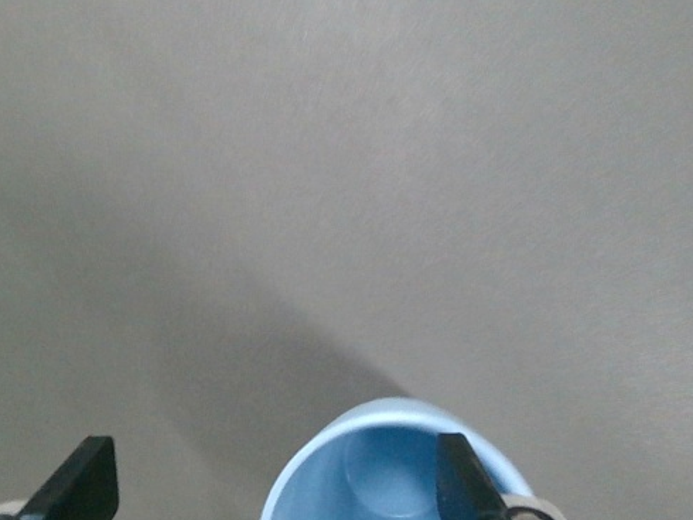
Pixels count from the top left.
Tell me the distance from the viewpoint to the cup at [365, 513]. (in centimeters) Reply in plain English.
Roughly 23.9 centimetres from the viewpoint.

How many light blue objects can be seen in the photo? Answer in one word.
One

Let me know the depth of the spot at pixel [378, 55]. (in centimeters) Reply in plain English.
26.2 centimetres.

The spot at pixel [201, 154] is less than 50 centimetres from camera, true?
Yes

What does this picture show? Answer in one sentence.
A light blue cup sits at the bottom edge of the view on a plain grey surface, with a black gripper finger reaching over its opening and another off to the left.

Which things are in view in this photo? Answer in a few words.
Blue cup, black gripper fingers, grey surface

